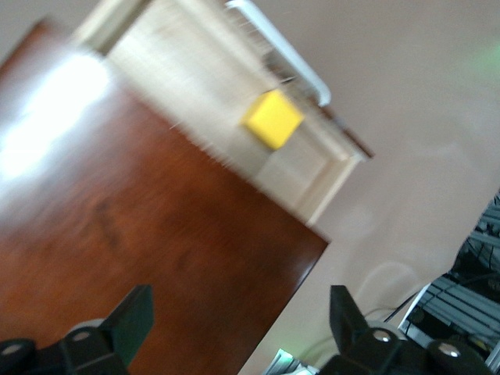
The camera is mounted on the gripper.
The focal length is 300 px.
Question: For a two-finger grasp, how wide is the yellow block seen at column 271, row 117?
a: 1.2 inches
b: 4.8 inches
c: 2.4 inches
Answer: c

